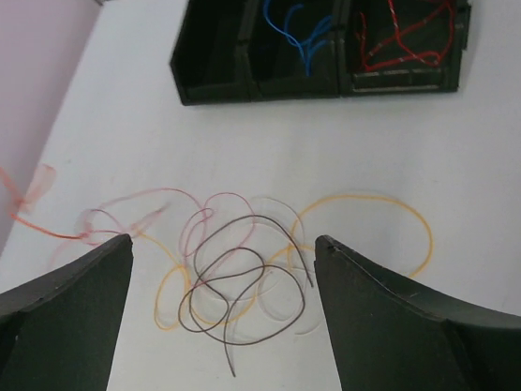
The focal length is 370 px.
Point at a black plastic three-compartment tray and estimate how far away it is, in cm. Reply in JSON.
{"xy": [228, 35], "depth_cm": 59.0}
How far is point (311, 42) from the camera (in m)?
0.50
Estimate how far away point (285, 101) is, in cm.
50.7
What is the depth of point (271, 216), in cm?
46.9
